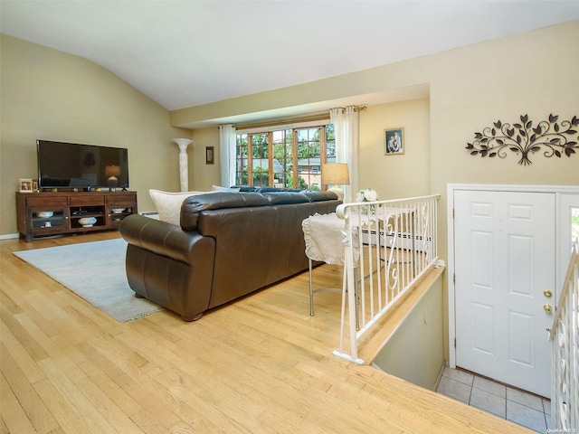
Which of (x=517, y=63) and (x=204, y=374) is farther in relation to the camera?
(x=517, y=63)

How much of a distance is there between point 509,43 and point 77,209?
6.55 metres

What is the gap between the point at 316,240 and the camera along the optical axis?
86.0 inches

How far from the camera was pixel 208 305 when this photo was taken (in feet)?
6.99

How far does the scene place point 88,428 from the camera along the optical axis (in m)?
1.18

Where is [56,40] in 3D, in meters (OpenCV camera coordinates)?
(-3.69, -2.80, 4.89)

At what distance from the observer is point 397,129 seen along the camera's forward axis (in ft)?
14.3

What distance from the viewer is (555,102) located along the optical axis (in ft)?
9.30

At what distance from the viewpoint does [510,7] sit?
2762 millimetres

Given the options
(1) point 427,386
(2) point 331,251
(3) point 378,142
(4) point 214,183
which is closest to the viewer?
(2) point 331,251

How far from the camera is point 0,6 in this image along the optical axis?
13.3 ft

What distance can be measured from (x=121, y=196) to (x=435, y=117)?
17.7ft

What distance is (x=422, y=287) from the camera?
9.33 feet

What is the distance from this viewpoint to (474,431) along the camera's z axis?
118 centimetres

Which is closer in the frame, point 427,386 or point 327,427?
point 327,427

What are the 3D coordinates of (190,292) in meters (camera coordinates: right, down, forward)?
(-0.63, 0.48, 1.97)

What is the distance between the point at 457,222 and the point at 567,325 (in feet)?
6.51

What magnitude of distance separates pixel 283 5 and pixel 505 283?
371 cm

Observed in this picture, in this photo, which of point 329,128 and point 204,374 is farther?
point 329,128

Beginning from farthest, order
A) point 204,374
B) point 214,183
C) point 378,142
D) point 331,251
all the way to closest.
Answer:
point 214,183 → point 378,142 → point 331,251 → point 204,374

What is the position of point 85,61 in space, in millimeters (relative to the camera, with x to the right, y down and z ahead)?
(-3672, -2793, 5551)

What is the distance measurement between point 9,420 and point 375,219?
207 cm

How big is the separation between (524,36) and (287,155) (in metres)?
3.68
